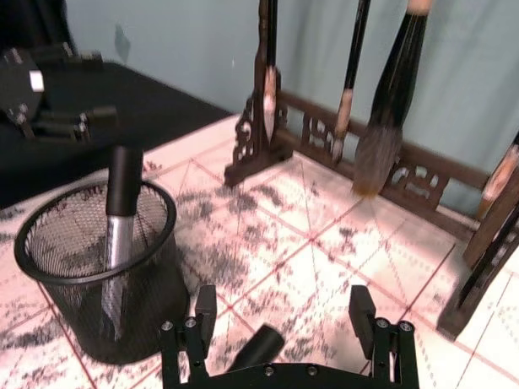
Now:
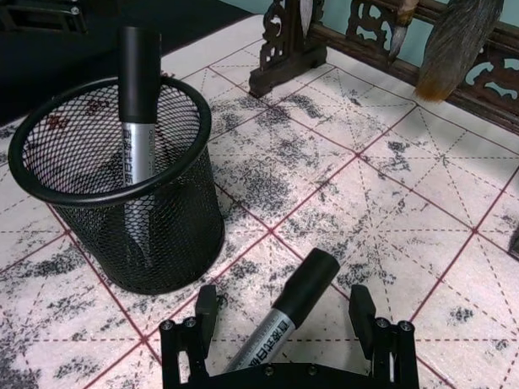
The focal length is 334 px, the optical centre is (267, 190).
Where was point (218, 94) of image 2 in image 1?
[197, 183]
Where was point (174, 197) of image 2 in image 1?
[141, 279]
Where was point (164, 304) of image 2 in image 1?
[128, 374]
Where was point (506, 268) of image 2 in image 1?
[433, 344]
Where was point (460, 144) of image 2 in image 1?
[400, 231]
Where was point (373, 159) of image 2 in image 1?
[325, 244]
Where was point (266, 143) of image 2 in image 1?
[233, 227]
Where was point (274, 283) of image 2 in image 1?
[228, 356]
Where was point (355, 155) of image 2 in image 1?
[310, 240]
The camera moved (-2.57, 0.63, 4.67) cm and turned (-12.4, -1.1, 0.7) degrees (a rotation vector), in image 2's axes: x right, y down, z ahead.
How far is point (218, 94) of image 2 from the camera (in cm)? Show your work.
In image 1: (197, 183)
Lens distortion: small
Corrected for the turn = (197, 183) rotated by (12.4, 1.1, -0.7) degrees = (201, 110)
Parallax in x = 201 - 218 = -17 px
Pixels from centre = 201 - 267 = -66 px
Depth = (focal length × move right - pixels from centre × move ahead) / parallax = (334 × (-2.57) - (-66) × 4.67) / (-17) = (-858.38 - (-308.22)) / (-17) = -550.16 / (-17) = 32.4 cm
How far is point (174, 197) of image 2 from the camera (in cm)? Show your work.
In image 1: (141, 279)
Lens distortion: small
Corrected for the turn = (141, 279) rotated by (12.4, 1.1, -0.7) degrees = (153, 206)
Parallax in x = 153 - 174 = -21 px
Pixels from centre = 153 - 267 = -114 px
Depth = (focal length × move right - pixels from centre × move ahead) / parallax = (334 × (-2.57) - (-114) × 4.67) / (-21) = (-858.38 - (-532.38)) / (-21) = -326 / (-21) = 15.5 cm
